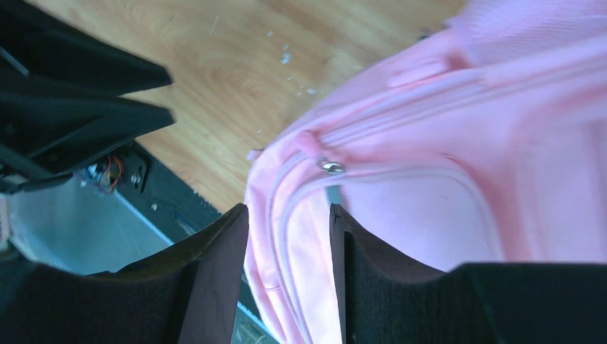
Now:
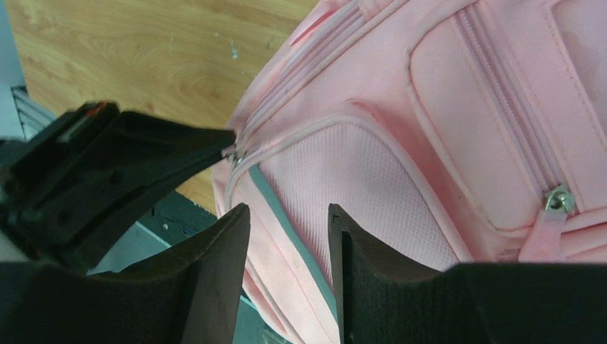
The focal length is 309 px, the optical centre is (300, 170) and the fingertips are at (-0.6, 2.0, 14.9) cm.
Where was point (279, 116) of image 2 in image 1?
[352, 149]
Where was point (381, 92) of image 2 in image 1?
[480, 159]
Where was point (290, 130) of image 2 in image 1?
[378, 165]
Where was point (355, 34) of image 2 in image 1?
[467, 99]
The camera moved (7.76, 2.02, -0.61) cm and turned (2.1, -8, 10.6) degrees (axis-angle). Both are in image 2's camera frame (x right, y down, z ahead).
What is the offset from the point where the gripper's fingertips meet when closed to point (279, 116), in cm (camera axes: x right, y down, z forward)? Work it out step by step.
Match in image 1: (352, 149)
Lens distortion: small
Without the rotation = (352, 149) rotated by (-2.1, 8, -10.6) degrees = (393, 146)
Shift in x = 393 - 279 = 114 px
Pixels from centre = 393 - 300 = 93 px
Depth = (focal length * move right - pixels from centre * move ahead) / shift = (309 * 7.76 - 93 * (-0.61)) / 114 = (2397.84 - (-56.73)) / 114 = 2454.57 / 114 = 21.5 cm
Right of the camera = (x - centre x) * depth / focal length = (279 - 300) * 21.5 / 309 = -1.5 cm
Down from the camera = (y - centre y) * depth / focal length = (116 - 170) * 21.5 / 309 = -3.8 cm
From the fingertips = (right, down, depth) - fingertips = (-1.5, -3.8, 21.5) - (-0.6, 2.0, 14.9) = (-0.9, -5.8, 6.6) cm
Would closing now pinch that exact spot? no
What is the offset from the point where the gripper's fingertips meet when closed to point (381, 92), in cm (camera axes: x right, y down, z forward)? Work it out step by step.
Match in image 1: (480, 159)
Lens distortion: small
Without the rotation = (480, 159) rotated by (-2.1, 8, -10.6) degrees = (538, 129)
Shift in x = 538 - 381 = 157 px
Pixels from centre = 538 - 300 = 238 px
Depth = (focal length * move right - pixels from centre * move ahead) / shift = (309 * 7.76 - 238 * (-0.61)) / 157 = (2397.84 - (-145.18)) / 157 = 2543.02 / 157 = 16.2 cm
Right of the camera = (x - centre x) * depth / focal length = (381 - 300) * 16.2 / 309 = 4.2 cm
Down from the camera = (y - centre y) * depth / focal length = (92 - 170) * 16.2 / 309 = -4.1 cm
From the fingertips = (right, down, depth) - fingertips = (4.2, -4.1, 16.2) - (-0.6, 2.0, 14.9) = (4.8, -6.1, 1.3) cm
Would closing now pinch that exact spot? no
